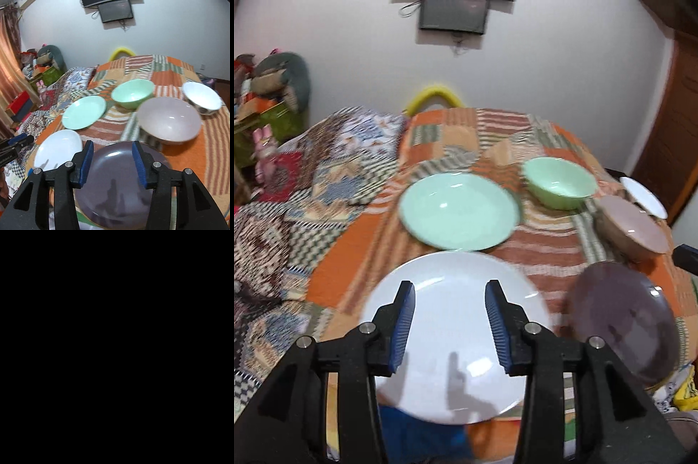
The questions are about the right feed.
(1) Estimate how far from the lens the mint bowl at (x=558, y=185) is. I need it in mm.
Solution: Roughly 421 millimeters from the viewpoint.
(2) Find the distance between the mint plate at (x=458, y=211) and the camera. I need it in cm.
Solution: It's about 35.6 centimeters away.
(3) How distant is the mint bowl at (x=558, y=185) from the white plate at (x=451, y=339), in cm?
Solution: Somewhere around 36.2 centimeters.
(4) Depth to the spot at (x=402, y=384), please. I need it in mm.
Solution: 163 millimeters or so.
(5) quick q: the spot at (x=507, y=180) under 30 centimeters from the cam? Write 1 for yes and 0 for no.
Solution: 0
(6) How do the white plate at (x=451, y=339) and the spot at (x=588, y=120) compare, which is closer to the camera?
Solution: The white plate at (x=451, y=339) is the nearer one.
